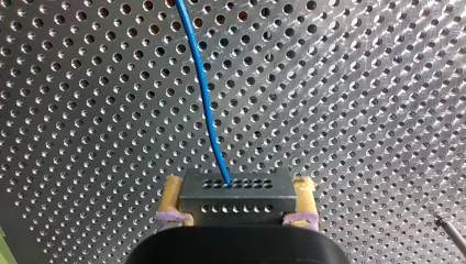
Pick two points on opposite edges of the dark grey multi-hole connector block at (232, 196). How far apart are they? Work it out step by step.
Real size ≈ 4.0 cm
Edges: (179, 197), (296, 196)
Apparent size = √((296 - 179)² + (197 - 196)²) = 117 px
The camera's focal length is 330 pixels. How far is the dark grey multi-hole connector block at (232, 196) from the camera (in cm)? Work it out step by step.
Depth = focal length × real size / apparent size = 330 × 4.0 / 117 = 11.3 cm
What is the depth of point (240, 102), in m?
0.334
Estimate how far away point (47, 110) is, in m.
0.335
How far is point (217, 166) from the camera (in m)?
0.371
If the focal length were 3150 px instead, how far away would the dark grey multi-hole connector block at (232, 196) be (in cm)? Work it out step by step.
Depth = focal length × real size / apparent size = 3150 × 4.0 / 117 = 107.7 cm
